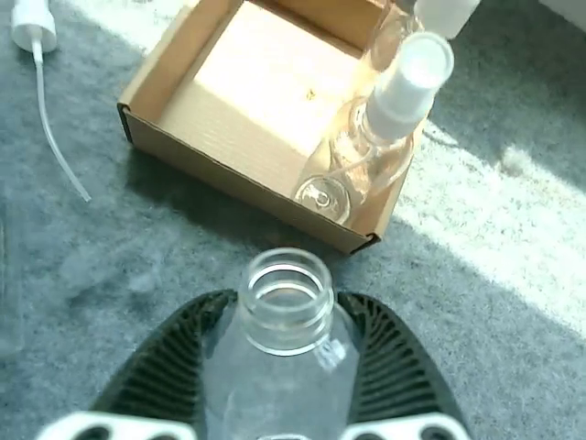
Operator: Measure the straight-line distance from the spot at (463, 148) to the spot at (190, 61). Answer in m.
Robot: 0.200 meters.
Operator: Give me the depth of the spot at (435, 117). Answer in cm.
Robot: 30.7 centimeters.
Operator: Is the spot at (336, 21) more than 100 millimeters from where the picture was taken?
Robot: Yes.
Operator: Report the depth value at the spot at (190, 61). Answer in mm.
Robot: 269 millimeters.
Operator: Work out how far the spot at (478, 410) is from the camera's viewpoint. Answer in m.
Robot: 0.245 meters.
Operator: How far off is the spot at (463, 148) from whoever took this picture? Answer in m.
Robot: 0.304 meters.
